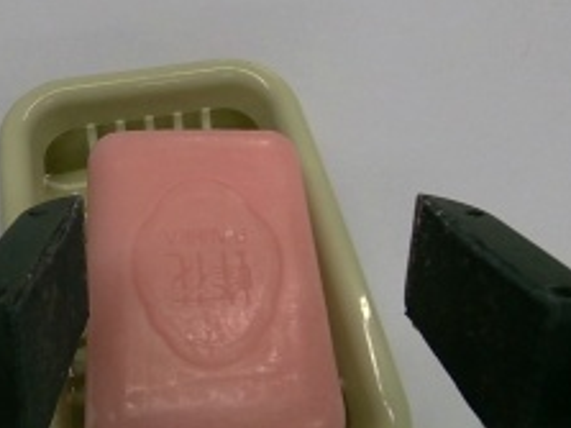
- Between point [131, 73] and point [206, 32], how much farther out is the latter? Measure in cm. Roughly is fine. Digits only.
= 5
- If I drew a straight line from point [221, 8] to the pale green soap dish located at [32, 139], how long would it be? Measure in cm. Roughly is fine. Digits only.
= 10
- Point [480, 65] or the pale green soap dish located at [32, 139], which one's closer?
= pale green soap dish located at [32, 139]
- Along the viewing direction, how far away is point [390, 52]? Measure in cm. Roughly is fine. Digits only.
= 22
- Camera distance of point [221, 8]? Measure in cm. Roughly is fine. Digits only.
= 22
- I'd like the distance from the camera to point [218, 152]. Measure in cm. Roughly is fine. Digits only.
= 13
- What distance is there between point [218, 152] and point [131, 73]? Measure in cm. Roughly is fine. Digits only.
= 4
